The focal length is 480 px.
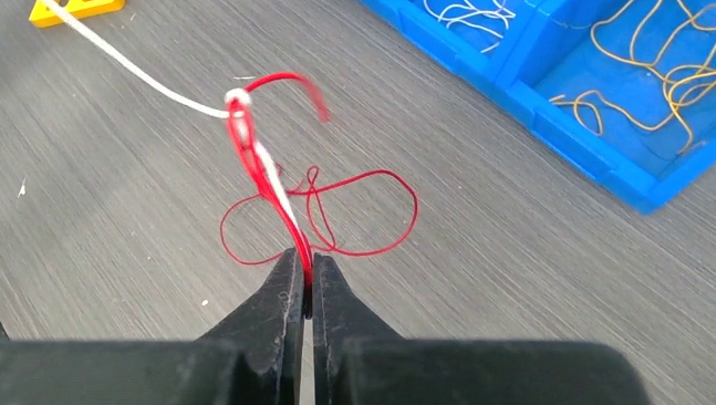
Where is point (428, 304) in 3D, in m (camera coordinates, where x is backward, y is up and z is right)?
(-0.415, -0.088, 0.060)

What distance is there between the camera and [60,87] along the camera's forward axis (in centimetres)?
55.8

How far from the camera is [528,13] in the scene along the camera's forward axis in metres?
0.36

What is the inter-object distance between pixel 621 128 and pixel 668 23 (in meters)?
0.11

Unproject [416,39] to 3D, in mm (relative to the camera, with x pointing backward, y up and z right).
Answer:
(-454, 152, 53)

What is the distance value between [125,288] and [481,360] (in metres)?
0.50

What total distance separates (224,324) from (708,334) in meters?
0.41

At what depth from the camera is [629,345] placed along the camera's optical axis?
0.38m

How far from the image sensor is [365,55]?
1.621ft

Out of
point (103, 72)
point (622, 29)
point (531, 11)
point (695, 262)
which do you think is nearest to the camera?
point (531, 11)

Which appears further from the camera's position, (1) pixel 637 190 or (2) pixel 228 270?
(2) pixel 228 270

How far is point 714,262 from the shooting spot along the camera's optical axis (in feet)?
1.28

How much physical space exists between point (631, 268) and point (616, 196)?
0.195 ft

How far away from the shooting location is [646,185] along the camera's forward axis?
0.36 metres

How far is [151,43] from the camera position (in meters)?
0.55

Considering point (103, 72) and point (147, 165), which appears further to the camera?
point (103, 72)

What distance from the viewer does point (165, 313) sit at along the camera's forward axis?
17.83 inches
